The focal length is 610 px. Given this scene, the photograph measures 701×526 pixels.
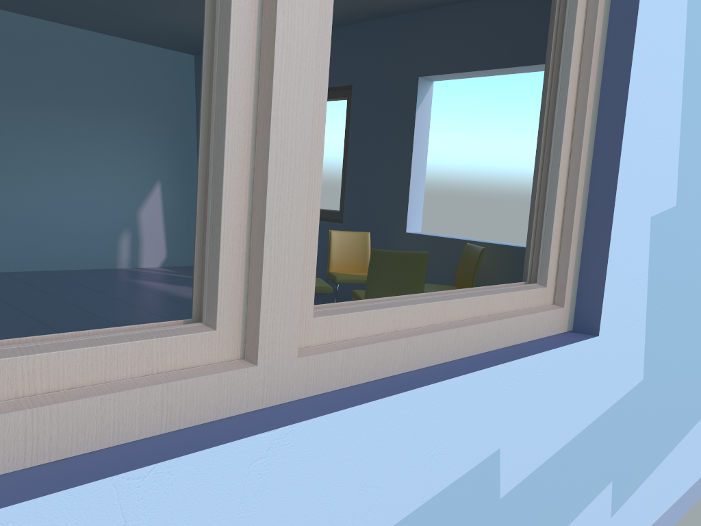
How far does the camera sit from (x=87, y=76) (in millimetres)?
6381

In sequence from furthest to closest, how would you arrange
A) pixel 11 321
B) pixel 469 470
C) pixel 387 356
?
pixel 11 321
pixel 469 470
pixel 387 356

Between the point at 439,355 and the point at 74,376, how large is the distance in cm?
65

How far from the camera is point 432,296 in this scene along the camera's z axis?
115cm

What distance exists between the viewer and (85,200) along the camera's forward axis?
6.36m

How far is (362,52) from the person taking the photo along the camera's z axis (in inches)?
211

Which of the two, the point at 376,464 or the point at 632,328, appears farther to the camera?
the point at 632,328

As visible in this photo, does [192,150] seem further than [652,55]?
Yes

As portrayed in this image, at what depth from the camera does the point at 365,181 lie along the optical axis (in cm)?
538

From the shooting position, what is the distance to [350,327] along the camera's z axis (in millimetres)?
973

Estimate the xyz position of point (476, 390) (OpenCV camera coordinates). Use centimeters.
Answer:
(23, 23, 110)

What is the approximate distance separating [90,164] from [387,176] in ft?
10.8

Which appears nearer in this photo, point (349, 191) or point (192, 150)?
point (349, 191)

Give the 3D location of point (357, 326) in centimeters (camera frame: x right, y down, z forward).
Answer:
(1, 10, 98)

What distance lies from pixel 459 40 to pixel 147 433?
4494 millimetres

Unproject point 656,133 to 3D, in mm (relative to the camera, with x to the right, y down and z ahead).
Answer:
(785, -331, 1558)

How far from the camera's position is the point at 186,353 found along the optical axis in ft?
2.51

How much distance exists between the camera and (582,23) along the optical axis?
1.39 meters

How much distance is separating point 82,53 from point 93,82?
0.31 m

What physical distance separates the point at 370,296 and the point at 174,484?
2942mm

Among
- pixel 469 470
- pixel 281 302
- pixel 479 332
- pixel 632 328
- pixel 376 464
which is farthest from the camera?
pixel 632 328

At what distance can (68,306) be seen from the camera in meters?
4.61

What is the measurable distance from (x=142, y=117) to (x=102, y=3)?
161 cm
